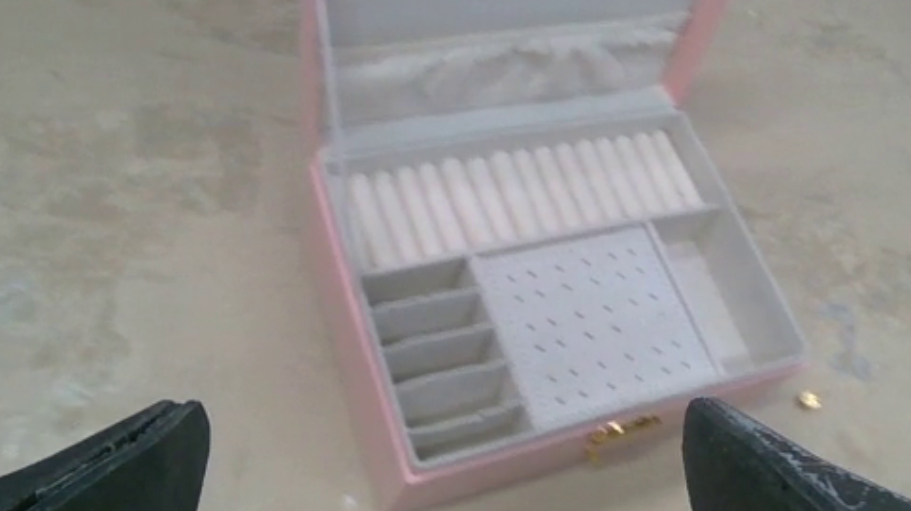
Q: How far does the arm still need to advance before the fingertips are even with the pink box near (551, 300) in inches?
A: around 7.5 inches
Q: Which way should I jog the tool to line it up with the pink box, left or right?
A: right
